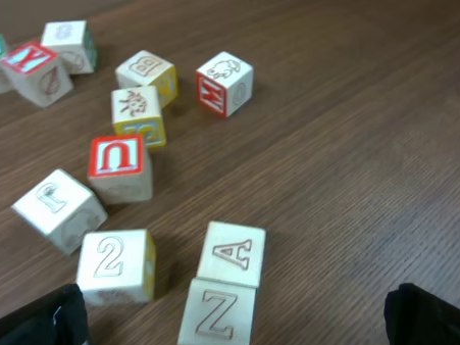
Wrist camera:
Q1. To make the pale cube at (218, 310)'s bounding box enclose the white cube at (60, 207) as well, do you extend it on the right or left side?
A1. left

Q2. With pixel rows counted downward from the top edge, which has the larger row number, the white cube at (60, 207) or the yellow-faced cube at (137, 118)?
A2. the white cube

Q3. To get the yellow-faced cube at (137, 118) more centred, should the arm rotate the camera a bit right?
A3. no

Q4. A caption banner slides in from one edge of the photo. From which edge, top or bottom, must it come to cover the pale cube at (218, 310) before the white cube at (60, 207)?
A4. bottom

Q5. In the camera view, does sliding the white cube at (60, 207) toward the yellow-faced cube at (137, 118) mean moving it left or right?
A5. right

